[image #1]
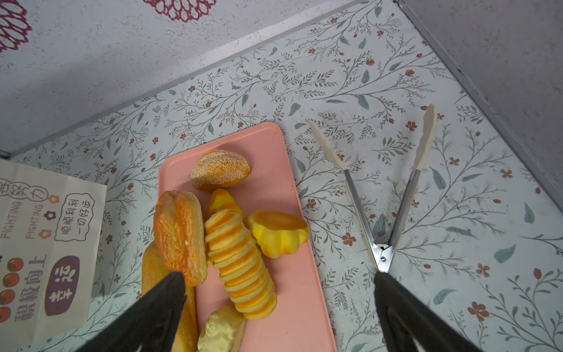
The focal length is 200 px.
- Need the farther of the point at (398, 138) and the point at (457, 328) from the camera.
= point at (398, 138)
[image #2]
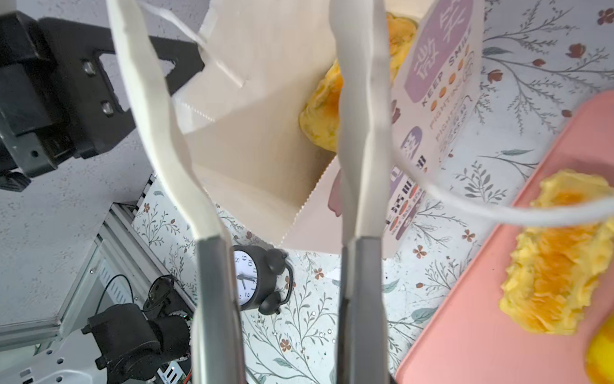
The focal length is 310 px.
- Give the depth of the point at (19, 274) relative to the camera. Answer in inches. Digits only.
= 22.0
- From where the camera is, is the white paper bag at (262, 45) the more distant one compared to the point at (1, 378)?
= No.
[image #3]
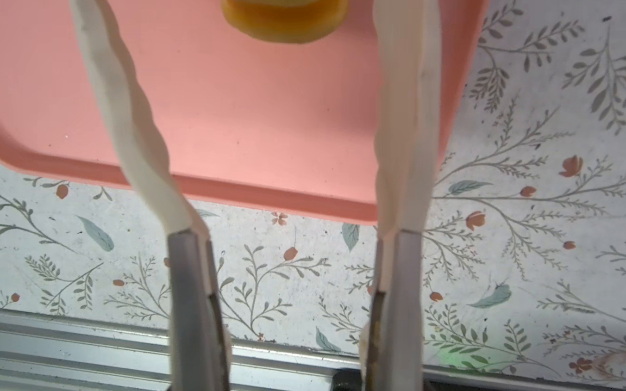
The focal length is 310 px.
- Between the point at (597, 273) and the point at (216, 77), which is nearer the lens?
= point at (216, 77)
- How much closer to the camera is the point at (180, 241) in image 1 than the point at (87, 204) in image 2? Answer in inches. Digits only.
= 13.3
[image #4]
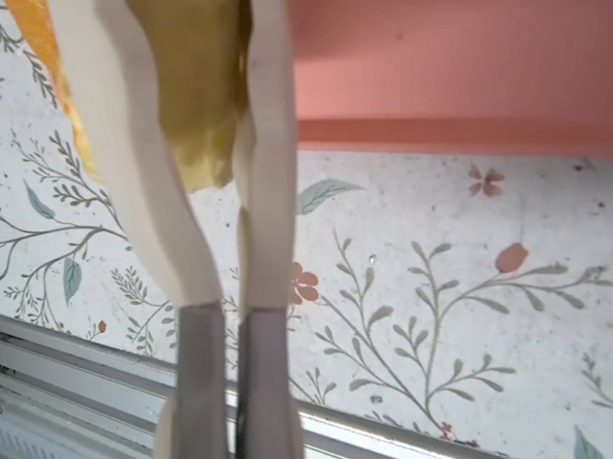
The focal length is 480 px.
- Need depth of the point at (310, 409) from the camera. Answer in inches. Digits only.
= 8.8
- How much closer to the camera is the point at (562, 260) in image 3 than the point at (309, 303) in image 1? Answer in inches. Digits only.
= 3.2
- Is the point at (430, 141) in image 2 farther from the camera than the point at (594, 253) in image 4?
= Yes.
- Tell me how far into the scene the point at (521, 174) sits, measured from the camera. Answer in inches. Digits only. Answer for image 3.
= 7.3
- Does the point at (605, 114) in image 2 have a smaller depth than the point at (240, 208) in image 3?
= No.
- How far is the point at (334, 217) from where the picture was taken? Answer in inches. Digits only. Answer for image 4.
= 7.5
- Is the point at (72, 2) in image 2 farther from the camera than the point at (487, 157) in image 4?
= Yes.
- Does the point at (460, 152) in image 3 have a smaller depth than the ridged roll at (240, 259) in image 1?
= Yes.
